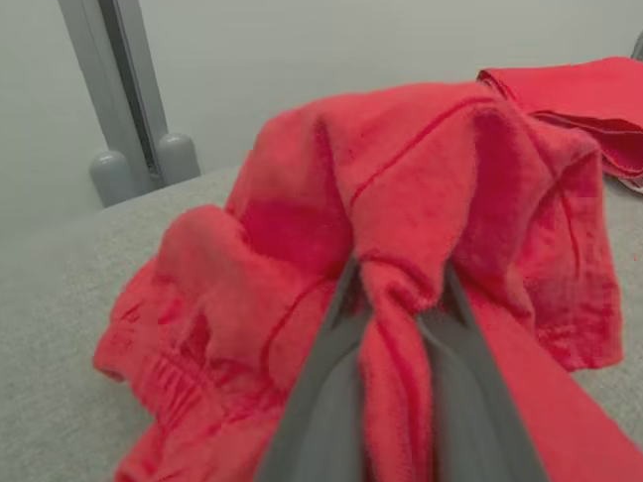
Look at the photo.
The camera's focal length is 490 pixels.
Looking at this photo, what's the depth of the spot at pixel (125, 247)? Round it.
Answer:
I'd say 25 centimeters.
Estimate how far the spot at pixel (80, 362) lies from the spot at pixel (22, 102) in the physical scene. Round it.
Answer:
About 38 centimeters.
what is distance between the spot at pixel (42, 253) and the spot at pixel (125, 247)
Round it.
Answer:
Roughly 4 centimeters in a straight line.
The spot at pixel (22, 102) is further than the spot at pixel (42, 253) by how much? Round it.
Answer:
By about 23 centimeters.
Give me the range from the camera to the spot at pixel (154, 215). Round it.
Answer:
Estimated at 26 centimeters.
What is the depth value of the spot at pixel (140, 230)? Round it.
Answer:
Maybe 26 centimeters.
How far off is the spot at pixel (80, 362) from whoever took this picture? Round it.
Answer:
Estimated at 20 centimeters.
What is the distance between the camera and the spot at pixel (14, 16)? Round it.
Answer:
The spot at pixel (14, 16) sits about 44 centimeters away.
